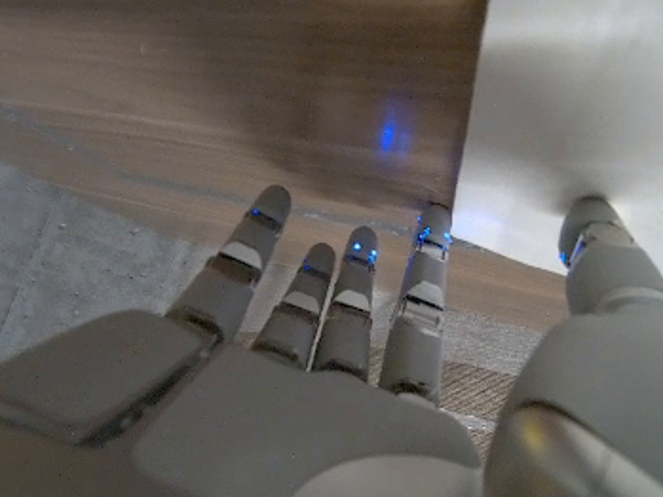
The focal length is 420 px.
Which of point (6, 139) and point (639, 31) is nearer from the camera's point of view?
point (639, 31)

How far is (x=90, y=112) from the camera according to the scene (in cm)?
22.7

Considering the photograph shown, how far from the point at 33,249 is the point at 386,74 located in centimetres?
52.2

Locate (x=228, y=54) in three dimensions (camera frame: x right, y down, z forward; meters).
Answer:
(-0.028, -0.051, 0.130)

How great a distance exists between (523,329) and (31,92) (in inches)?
16.81

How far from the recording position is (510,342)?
1.412 ft

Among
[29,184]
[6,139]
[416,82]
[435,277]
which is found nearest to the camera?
[416,82]

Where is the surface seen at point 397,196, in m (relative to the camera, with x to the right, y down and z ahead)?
(0.031, -0.021, 0.189)

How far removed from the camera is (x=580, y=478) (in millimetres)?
41

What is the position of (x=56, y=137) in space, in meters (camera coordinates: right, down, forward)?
(-0.169, -0.063, 0.300)

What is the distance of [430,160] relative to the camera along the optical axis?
0.476 feet

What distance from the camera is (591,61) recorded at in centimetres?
7.8

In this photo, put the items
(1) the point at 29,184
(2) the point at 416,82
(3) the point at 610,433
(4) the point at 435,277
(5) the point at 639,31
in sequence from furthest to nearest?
(1) the point at 29,184 → (4) the point at 435,277 → (2) the point at 416,82 → (5) the point at 639,31 → (3) the point at 610,433

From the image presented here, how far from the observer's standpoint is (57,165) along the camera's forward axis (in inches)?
15.40

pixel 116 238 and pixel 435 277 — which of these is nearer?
pixel 435 277

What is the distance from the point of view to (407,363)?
111 millimetres

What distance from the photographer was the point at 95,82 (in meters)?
0.187

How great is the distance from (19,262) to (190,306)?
494 millimetres

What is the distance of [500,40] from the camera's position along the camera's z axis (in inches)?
3.26

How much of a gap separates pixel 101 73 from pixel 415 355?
15.3cm

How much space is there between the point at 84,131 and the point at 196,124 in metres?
0.109

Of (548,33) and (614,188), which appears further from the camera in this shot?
(614,188)
